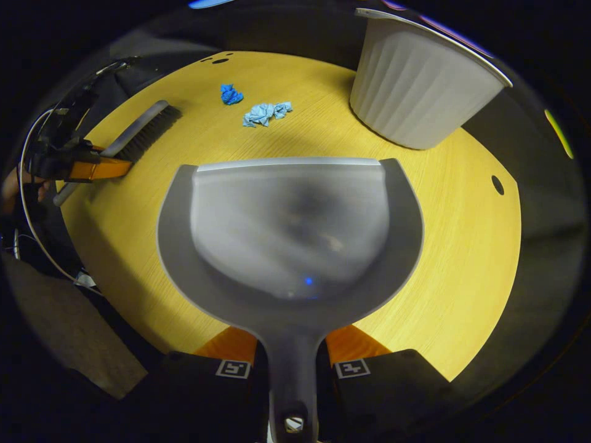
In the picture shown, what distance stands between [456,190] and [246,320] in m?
0.326

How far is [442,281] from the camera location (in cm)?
18.5

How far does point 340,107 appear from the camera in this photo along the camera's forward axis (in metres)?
0.267

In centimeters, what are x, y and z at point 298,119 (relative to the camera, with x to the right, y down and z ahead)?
(0.6, -17.1, 25.6)

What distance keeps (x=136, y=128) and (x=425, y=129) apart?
0.399 m

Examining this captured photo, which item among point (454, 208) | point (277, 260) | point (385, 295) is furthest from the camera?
point (454, 208)

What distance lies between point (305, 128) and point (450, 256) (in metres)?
0.280

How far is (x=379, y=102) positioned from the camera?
18.8 centimetres

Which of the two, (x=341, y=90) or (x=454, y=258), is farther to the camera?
(x=341, y=90)

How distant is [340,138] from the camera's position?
9.63 inches

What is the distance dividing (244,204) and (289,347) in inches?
5.15

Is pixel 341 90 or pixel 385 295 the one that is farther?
pixel 341 90

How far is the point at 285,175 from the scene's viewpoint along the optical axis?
168mm

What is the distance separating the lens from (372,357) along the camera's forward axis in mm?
65

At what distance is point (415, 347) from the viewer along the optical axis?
6.30 inches

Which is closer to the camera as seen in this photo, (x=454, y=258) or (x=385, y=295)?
(x=385, y=295)

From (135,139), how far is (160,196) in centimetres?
14.5

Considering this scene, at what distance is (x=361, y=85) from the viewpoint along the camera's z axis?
190 mm

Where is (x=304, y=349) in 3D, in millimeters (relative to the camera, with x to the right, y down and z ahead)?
(6, 78, 85)

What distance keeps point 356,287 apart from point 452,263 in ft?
0.549

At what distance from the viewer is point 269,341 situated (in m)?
0.090

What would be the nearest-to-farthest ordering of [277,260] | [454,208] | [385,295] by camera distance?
[385,295] < [277,260] < [454,208]

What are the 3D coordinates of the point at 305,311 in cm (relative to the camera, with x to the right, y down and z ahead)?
(0.8, 7.3, 12.8)
